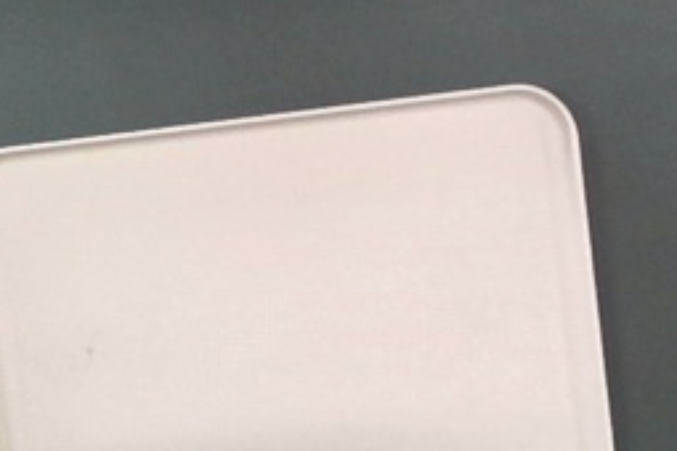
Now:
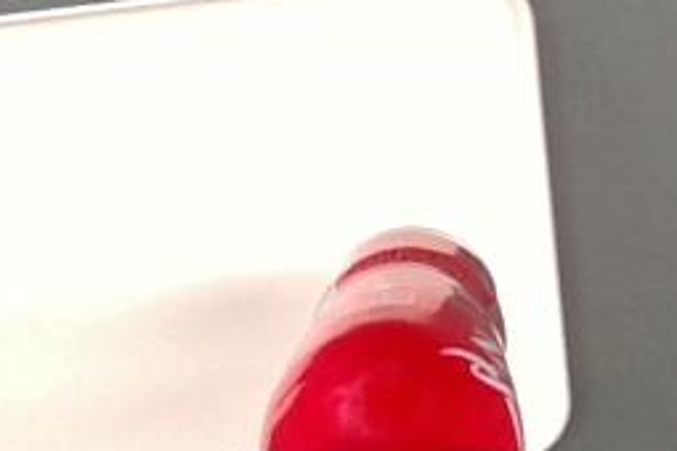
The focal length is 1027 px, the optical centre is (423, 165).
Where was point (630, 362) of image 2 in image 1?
[672, 438]
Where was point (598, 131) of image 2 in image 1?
[637, 230]
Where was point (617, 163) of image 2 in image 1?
[654, 258]
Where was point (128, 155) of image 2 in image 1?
[229, 252]
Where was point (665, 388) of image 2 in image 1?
out of view
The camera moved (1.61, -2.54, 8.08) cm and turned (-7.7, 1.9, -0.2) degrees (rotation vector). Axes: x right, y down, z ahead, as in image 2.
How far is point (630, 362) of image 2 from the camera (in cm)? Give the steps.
Match in image 1: (672, 438)
Lens distortion: small
Without the rotation = (672, 438) rotated by (7.7, -1.9, 0.2) degrees = (630, 294)
Disparity in y = 294 - 362 = -68 px
Pixels from centre = 294 - 165 = 129 px
Depth = (focal length * move down - pixels from centre * move ahead) / disparity = (1027 * (-2.54) - 129 * 8.08) / (-68) = (-2608.58 - 1042.32) / (-68) = -3650.9 / (-68) = 53.7 cm
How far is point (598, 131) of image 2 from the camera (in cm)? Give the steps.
Match in image 1: (637, 230)
Lens distortion: small
Without the rotation = (637, 230) rotated by (7.7, -1.9, 0.2) degrees = (602, 92)
Disparity in y = 92 - 131 = -39 px
Pixels from centre = 92 - 165 = -73 px
Depth = (focal length * move down - pixels from centre * move ahead) / disparity = (1027 * (-2.54) - (-73) * 8.08) / (-39) = (-2608.58 - (-589.84)) / (-39) = -2018.74 / (-39) = 51.8 cm
